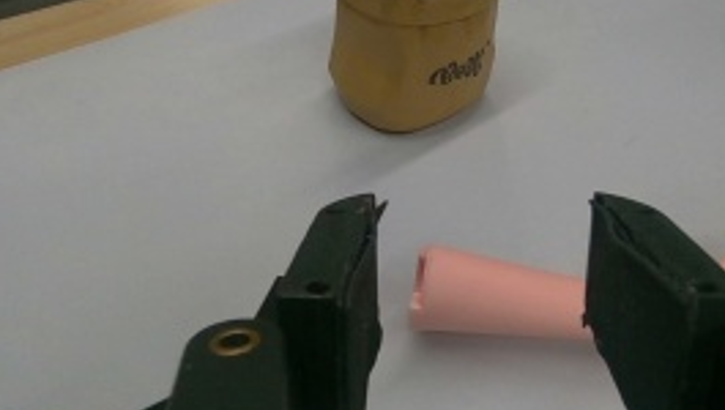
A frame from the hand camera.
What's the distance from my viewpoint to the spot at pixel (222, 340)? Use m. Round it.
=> about 0.07 meters
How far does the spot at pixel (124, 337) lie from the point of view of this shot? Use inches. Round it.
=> about 9 inches
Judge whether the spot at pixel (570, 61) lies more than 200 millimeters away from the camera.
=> yes
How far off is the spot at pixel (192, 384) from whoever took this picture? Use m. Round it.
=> about 0.07 meters
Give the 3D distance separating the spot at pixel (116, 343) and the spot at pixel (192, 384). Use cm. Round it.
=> about 17 centimeters
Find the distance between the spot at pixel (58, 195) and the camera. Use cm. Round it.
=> about 27 centimeters
